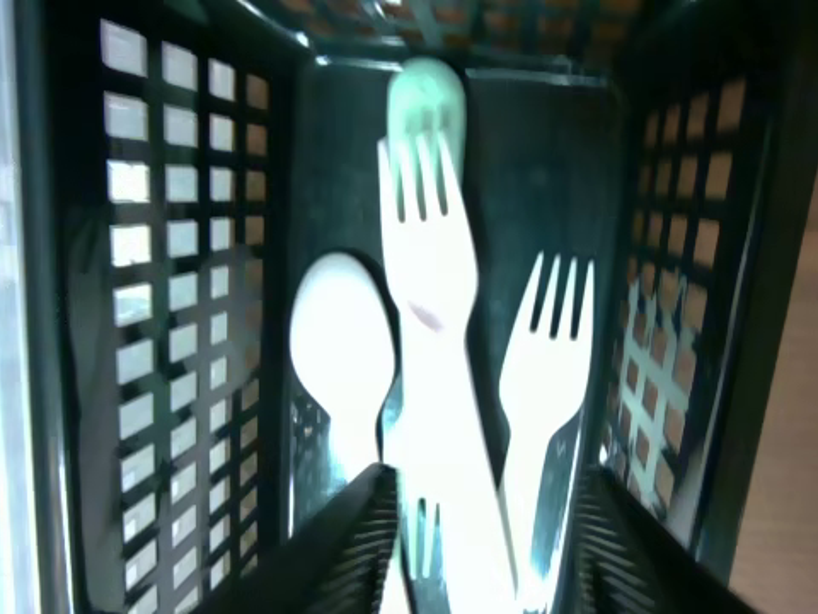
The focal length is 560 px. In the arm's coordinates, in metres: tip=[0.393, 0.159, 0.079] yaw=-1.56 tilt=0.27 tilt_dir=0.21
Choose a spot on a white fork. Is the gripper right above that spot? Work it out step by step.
White fork: at (553, 341)
Spot straight below the gripper: (500, 373)
Offset right in the image ≈ 0.016 m
Offset up in the image ≈ 0.011 m
Image right, in the arm's axes = (cos(yaw), sin(yaw)) = (cos(-1.56), sin(-1.56)) = (0.011, -1.000)
Image up, in the arm's axes = (-sin(yaw), cos(yaw)) = (1.000, 0.011)
Move = offset right · image right + offset up · image up = 0.016 · (0.011, -1.000) + 0.011 · (1.000, 0.011) = (0.011, -0.016) m
Target = tip + move = (0.393, 0.159) + (0.011, -0.016) = (0.404, 0.143) m
Length of the move = √(0.011² + (-0.016)²) = 0.019 m
Lined up (within 0.02 m)? 0.019 < 0.02, so yes
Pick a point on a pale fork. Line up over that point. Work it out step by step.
Pale fork: at (432, 341)
Spot straight below the gripper: (500, 373)
Offset right in the image ≈ -0.020 m
Offset up in the image ≈ 0.012 m
Image right, in the arm's axes = (cos(yaw), sin(yaw)) = (cos(-1.56), sin(-1.56)) = (0.011, -1.000)
Image up, in the arm's axes = (-sin(yaw), cos(yaw)) = (1.000, 0.011)
Move = offset right · image right + offset up · image up = -0.020 · (0.011, -1.000) + 0.012 · (1.000, 0.011) = (0.012, 0.020) m
Target = tip + move = (0.393, 0.159) + (0.012, 0.020) = (0.405, 0.179) m
Length of the move = √(0.012² + 0.020²) = 0.023 m
Lined up before the move (within 0.02 m)? 0.023 ≥ 0.02, so no
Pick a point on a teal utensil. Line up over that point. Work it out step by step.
Teal utensil: at (426, 94)
Spot straight below the gripper: (500, 373)
Offset right in the image ≈ -0.021 m
Offset up in the image ≈ 0.082 m
Image right, in the arm's axes = (cos(yaw), sin(yaw)) = (cos(-1.56), sin(-1.56)) = (0.011, -1.000)
Image up, in the arm's axes = (-sin(yaw), cos(yaw)) = (1.000, 0.011)
Move = offset right · image right + offset up · image up = -0.021 · (0.011, -1.000) + 0.082 · (1.000, 0.011) = (0.082, 0.022) m
Target = tip + move = (0.393, 0.159) + (0.082, 0.022) = (0.475, 0.181) m
Length of the move = √(0.082² + 0.022²) = 0.085 m
Lined up before the move (within 0.02 m)? 0.085 ≥ 0.02, so no
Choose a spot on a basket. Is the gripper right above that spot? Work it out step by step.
Basket: at (169, 307)
Spot straight below the gripper: (500, 373)
Offset right in the image ≈ -0.073 m
Offset up in the image ≈ 0.029 m
Image right, in the arm's axes = (cos(yaw), sin(yaw)) = (cos(-1.56), sin(-1.56)) = (0.011, -1.000)
Image up, in the arm's axes = (-sin(yaw), cos(yaw)) = (1.000, 0.011)
Move = offset right · image right + offset up · image up = -0.073 · (0.011, -1.000) + 0.029 · (1.000, 0.011) = (0.028, 0.073) m
Target = tip + move = (0.393, 0.159) + (0.028, 0.073) = (0.421, 0.232) m
Length of the move = √(0.028² + 0.073²) = 0.078 m
Lined up (within 0.02 m)? 0.078 ≥ 0.02, so no
